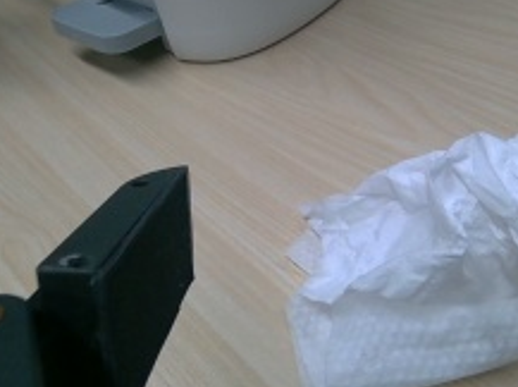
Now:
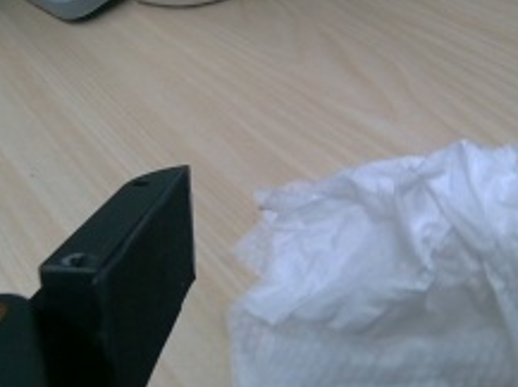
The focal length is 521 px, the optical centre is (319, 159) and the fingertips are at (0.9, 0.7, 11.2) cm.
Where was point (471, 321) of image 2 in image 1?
[504, 288]
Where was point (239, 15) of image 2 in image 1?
[269, 65]
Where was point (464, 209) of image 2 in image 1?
[487, 184]
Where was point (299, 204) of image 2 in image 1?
[342, 206]
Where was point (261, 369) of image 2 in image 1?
[323, 347]
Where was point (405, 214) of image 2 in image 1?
[438, 194]
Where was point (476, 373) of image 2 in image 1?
[514, 333]
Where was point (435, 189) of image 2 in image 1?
[461, 171]
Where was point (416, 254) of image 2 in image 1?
[450, 224]
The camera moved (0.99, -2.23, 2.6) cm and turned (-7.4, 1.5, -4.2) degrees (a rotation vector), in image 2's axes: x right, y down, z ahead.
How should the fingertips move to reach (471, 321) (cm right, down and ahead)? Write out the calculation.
Same point in image 1: (504, 288)
Lens distortion: small
With the camera's turn undone = (504, 288) rotated by (7.4, -1.5, 4.2) degrees = (477, 230)
Parallax in y = 230 − 321 = -91 px
Pixels from centre = 230 − 159 = 71 px
Depth = (focal length × move down − pixels from centre × move ahead) ÷ parallax = (521 × (-2.23) − 71 × 2.6) ÷ (-91) = (-1161.83 − 184.6) ÷ (-91) = -1346.43 ÷ (-91) = 14.8 cm
Right of the camera = (x − centre x) × depth ÷ focal length = (471 − 319) × 14.8 ÷ 521 = 4.3 cm
Down from the camera = (y − centre y) × depth ÷ focal length = (321 − 159) × 14.8 ÷ 521 = 4.6 cm
Offset = (right, down, depth) − fingertips = (4.3, 4.6, 14.8) − (0.9, 0.7, 11.2) = (3.4, 3.9, 3.6) cm
Would closing now pinch that exact spot? no
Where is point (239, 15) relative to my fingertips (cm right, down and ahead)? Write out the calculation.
Same point in image 1: (269, 65)
Lens distortion: small
With the camera's turn undone = (269, 65) rotated by (7.4, -1.5, 4.2) degrees = (263, -11)
Parallax in y = -11 − 15 = -26 px
Pixels from centre = -11 − 159 = -170 px
Depth = (focal length × move down − pixels from centre × move ahead) ÷ parallax = (521 × (-2.23) − (-170) × 2.6) ÷ (-26) = (-1161.83 − (-442)) ÷ (-26) = -719.83 ÷ (-26) = 27.7 cm
Right of the camera = (x − centre x) × depth ÷ focal length = (239 − 319) × 27.7 ÷ 521 = -4.3 cm
Down from the camera = (y − centre y) × depth ÷ focal length = (15 − 159) × 27.7 ÷ 521 = -7.7 cm
Offset = (right, down, depth) − fingertips = (-4.3, -7.7, 27.7) − (0.9, 0.7, 11.2) = (-5.2, -8.4, 16.5) cm
Would closing now pinch that exact spot? no
